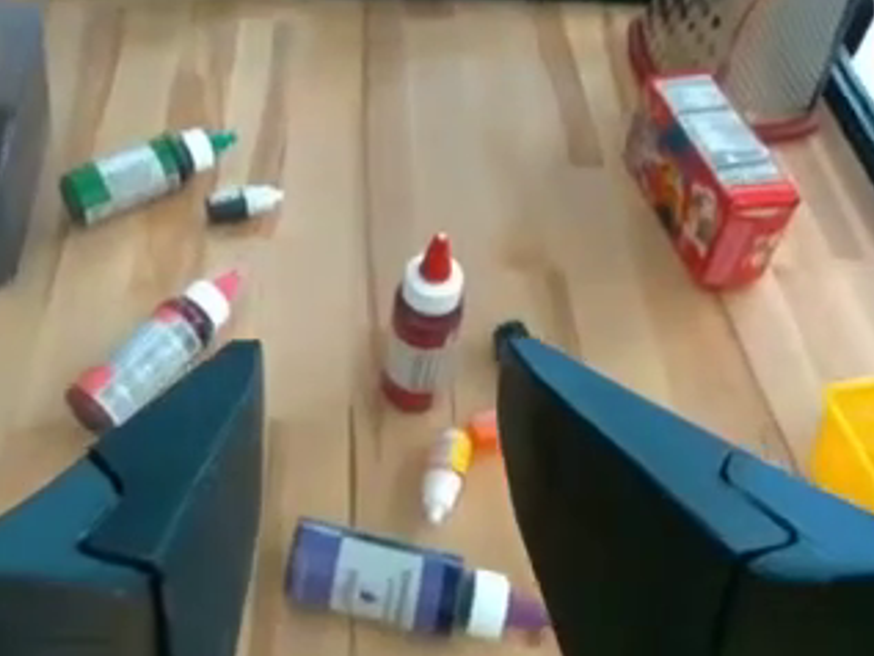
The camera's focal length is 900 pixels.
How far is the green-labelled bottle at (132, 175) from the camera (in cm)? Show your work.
Real size ≈ 12.2 cm
Edge pixels: (64, 203), (236, 135)
Apparent size = √((236 - 64)² + (203 - 135)²) = 185 px
Distance = focal length × real size / apparent size = 900 × 12.2 / 185 = 59.4 cm
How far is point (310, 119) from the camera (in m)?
0.638
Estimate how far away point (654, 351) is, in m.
0.510
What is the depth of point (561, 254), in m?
0.558
